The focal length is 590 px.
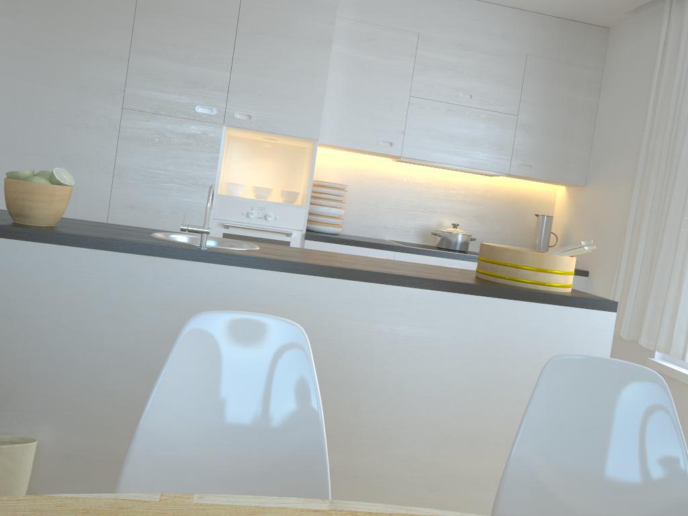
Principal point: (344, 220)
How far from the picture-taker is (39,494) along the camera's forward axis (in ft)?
6.16

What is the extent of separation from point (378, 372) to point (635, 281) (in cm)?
217

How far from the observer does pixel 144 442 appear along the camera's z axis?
46.1 inches

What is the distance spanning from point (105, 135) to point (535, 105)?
288 centimetres

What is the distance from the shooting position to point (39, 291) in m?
1.85

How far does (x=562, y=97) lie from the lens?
168 inches

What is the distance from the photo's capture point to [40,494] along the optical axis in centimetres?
188

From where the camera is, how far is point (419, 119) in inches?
161

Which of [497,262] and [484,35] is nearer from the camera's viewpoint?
[497,262]

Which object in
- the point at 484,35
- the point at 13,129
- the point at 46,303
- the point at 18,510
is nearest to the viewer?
the point at 18,510

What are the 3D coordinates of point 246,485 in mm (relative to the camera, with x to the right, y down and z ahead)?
(-200, 541, 1215)

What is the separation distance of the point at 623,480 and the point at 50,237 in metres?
1.70

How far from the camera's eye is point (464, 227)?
4594 mm

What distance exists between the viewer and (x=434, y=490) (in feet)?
6.90

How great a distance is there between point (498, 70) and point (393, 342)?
2.74 meters

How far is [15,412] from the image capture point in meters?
1.86

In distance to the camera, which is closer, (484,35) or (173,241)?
(173,241)

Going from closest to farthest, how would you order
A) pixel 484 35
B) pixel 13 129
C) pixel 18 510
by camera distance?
pixel 18 510, pixel 13 129, pixel 484 35

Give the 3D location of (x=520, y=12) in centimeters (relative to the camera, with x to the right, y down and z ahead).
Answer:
(124, -146, 418)

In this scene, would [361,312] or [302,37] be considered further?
[302,37]

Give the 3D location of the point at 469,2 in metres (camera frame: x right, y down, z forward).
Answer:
(0.87, -1.51, 4.11)

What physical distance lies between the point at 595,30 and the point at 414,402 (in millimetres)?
3366

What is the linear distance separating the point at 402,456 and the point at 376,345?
0.41 metres
